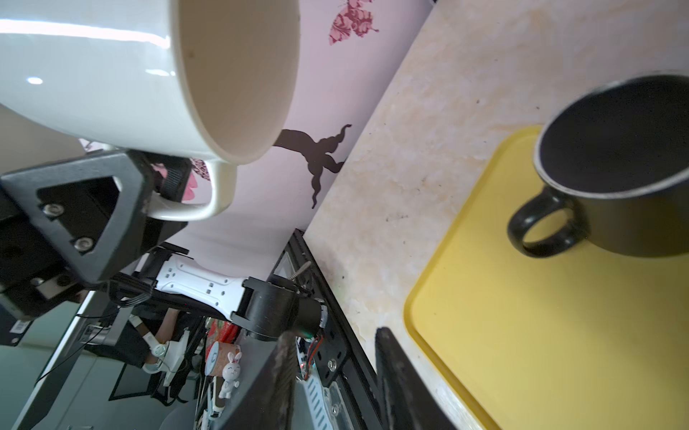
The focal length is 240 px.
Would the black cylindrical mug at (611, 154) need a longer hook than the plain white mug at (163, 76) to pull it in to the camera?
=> yes
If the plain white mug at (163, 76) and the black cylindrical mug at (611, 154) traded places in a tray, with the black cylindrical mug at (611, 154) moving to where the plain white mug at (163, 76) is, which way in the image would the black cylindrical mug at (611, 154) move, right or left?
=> left
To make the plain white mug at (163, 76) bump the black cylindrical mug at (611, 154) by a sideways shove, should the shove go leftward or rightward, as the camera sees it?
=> rightward
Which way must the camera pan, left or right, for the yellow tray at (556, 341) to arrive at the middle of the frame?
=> right
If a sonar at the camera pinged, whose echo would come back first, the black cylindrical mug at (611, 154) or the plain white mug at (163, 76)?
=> the plain white mug
